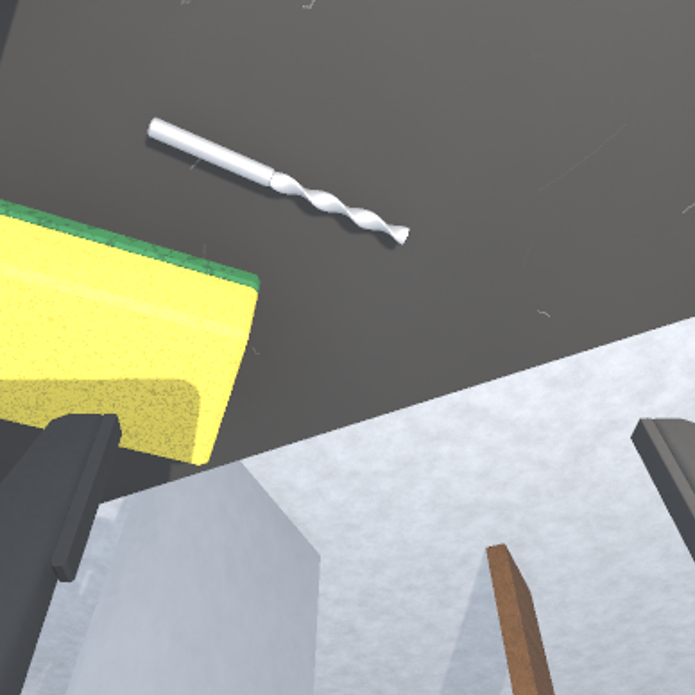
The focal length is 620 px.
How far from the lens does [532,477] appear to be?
5.350ft

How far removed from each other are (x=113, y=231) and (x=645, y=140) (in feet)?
0.47

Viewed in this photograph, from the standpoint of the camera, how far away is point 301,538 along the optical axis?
178.3 centimetres

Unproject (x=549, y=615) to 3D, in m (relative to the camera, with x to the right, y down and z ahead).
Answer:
(0.654, 0.868, 2.063)

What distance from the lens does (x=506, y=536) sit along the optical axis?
5.888 feet

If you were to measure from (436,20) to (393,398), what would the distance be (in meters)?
0.12

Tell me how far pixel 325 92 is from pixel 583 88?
0.06 meters

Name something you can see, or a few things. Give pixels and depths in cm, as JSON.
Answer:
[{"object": "sponge", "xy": [68, 323], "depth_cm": 15.6}]

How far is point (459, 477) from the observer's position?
1634mm

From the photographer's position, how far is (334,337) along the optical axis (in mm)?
195

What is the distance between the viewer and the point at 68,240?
0.16 meters

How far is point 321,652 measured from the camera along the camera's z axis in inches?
88.55

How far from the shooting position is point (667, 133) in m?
0.15

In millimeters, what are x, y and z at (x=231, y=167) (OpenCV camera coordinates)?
(-29, -45, 154)
